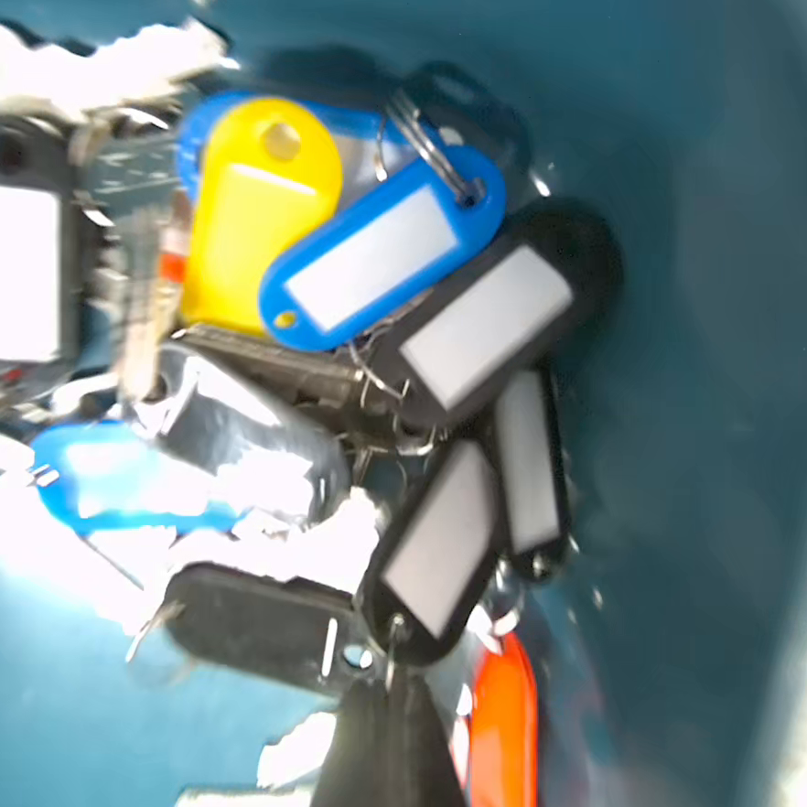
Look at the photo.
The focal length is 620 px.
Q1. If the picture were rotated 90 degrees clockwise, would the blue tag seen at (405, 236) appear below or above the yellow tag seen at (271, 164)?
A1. below

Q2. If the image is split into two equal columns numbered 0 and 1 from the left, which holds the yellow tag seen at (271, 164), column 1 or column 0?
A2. column 0

